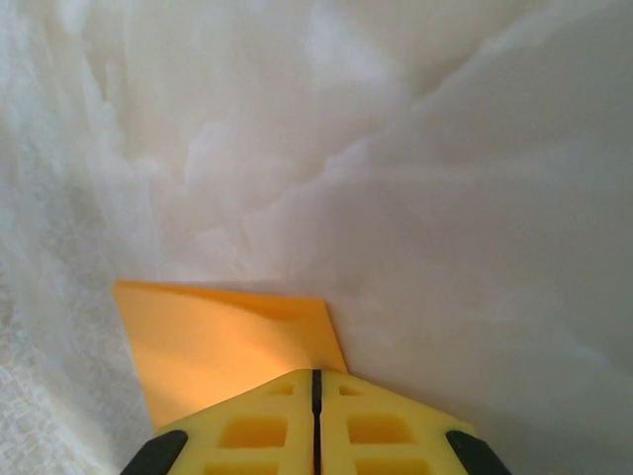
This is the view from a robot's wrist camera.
> Order pixel (119, 258) and pixel (382, 416) by distance to the camera: which is closest?
Pixel (382, 416)
> From where this photo was taken, how far away is pixel (70, 282)?
Around 166 millimeters
> Between pixel (141, 87) and pixel (233, 420), which is at greater depth?
Pixel (141, 87)
> What's the camera depth reading for pixel (124, 341)?
Around 151 millimeters
> How far into the scene is pixel (57, 241), counting from the camera?
Around 162 millimeters
